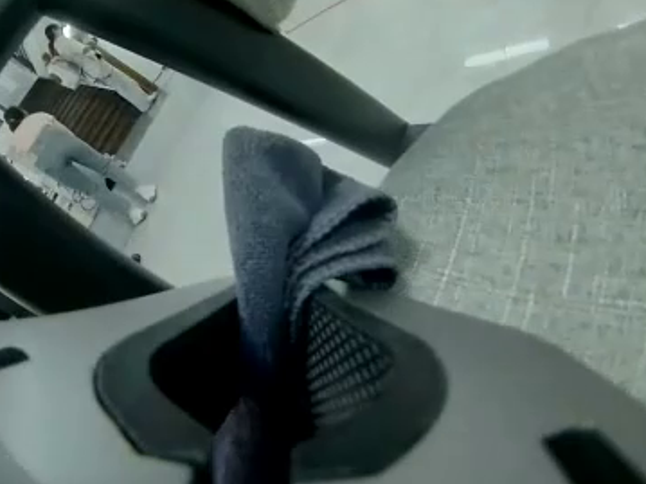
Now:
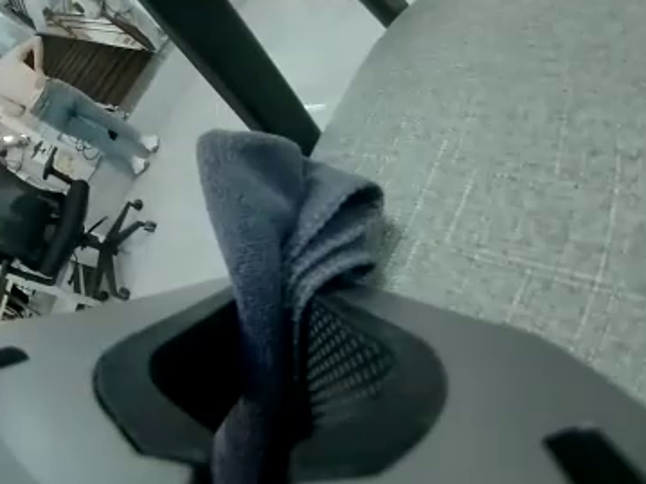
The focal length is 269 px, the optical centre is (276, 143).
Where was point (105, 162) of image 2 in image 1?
[103, 213]
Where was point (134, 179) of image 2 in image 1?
[132, 228]
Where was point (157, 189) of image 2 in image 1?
[155, 241]
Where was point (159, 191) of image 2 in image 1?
[157, 243]
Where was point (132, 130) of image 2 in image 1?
[129, 179]
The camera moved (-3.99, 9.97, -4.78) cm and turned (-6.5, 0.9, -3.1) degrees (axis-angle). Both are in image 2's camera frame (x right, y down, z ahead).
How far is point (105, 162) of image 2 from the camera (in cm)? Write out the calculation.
Match in image 1: (103, 213)
Lens distortion: too large to triangulate
Depth by eye ~ 182.8 cm
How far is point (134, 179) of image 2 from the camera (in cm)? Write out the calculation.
Match in image 1: (132, 228)
Lens distortion: too large to triangulate
Depth by eye ~ 191.1 cm
